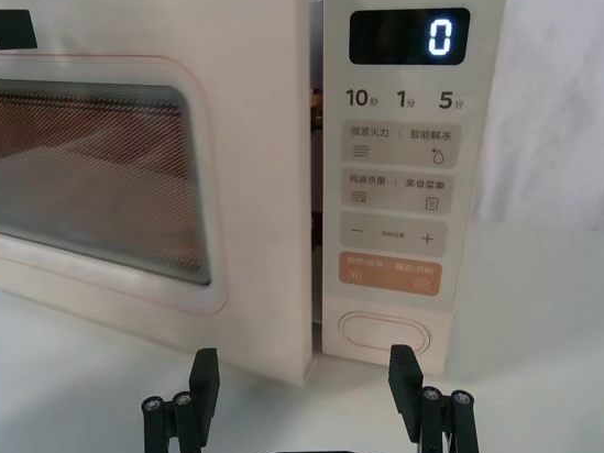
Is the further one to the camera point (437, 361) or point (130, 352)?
point (130, 352)

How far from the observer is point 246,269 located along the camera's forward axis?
0.257m

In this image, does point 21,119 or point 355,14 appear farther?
point 21,119

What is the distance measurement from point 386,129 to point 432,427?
0.456 feet

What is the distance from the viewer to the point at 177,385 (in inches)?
11.79

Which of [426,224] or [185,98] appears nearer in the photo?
[185,98]

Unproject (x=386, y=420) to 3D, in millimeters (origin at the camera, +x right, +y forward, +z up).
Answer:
(53, 275, -121)

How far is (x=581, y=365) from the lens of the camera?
1.029 ft

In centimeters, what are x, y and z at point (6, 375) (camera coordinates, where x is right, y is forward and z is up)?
(-21.6, 30.7, -10.9)

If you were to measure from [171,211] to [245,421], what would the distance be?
5.53 inches

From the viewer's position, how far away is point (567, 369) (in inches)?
12.23

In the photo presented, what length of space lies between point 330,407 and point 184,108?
0.674 feet

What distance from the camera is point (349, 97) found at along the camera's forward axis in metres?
0.219

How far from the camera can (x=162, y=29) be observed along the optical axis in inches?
7.90

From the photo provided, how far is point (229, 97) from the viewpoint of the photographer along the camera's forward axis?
0.207 meters

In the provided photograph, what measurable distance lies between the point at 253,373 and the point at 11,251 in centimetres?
22.4

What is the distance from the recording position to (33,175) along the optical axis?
297 millimetres

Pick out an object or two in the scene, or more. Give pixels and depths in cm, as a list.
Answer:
- button (382, 330): 28.1 cm
